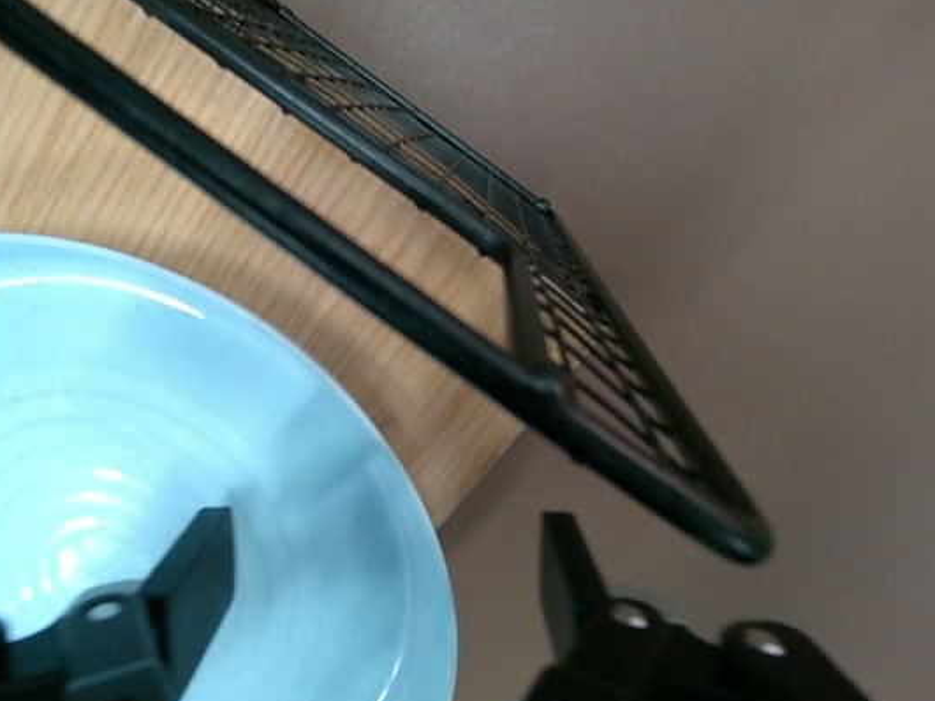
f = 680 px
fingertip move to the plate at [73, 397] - left: 0.07 m, up: 0.04 m and back: 0.00 m
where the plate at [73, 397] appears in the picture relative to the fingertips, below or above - above
